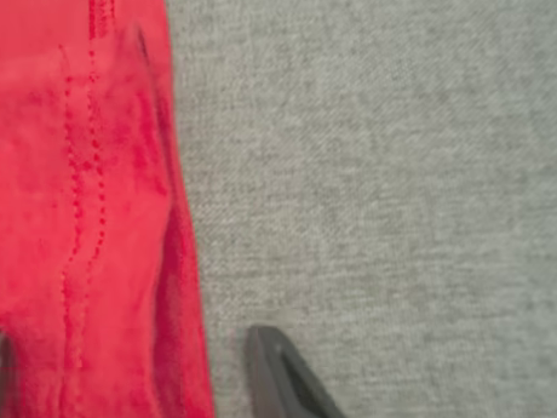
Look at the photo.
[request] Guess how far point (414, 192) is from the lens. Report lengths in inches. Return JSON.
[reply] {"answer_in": 4.5}
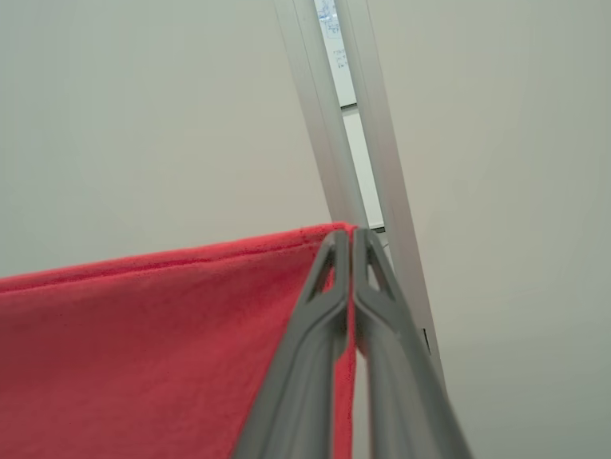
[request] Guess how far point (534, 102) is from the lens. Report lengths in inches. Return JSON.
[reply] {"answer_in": 14.3}
